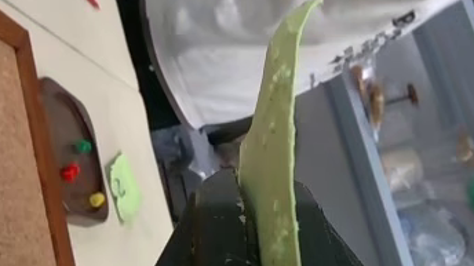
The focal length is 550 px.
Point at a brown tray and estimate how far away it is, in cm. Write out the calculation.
Position in the image: (65, 123)
Edge pixels: (61, 86), (90, 223)
Apparent span = sqrt((90 - 61)**2 + (223 - 86)**2) = 140 px
True span ~ 9.2 cm
Depth = focal length * true span / apparent span = 550 * 9.2 / 140 = 36.1 cm
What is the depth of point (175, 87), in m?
0.94
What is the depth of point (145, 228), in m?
0.51
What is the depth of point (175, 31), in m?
0.91
